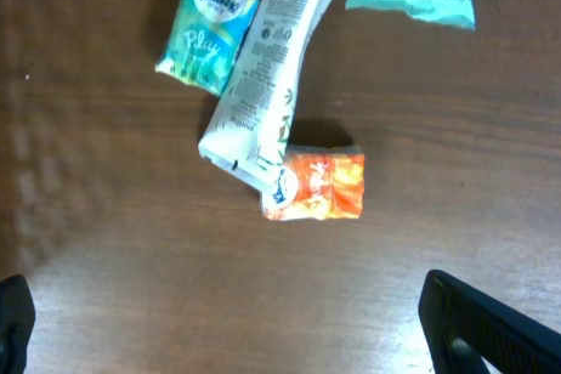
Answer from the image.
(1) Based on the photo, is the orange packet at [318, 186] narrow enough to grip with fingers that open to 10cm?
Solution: Yep.
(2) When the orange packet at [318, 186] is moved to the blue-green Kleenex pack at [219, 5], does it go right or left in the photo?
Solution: left
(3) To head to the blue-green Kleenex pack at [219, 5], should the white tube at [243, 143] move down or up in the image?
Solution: up
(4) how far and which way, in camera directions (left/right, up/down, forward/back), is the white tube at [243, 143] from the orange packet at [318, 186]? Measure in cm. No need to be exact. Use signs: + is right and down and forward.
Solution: (-6, -3, -1)
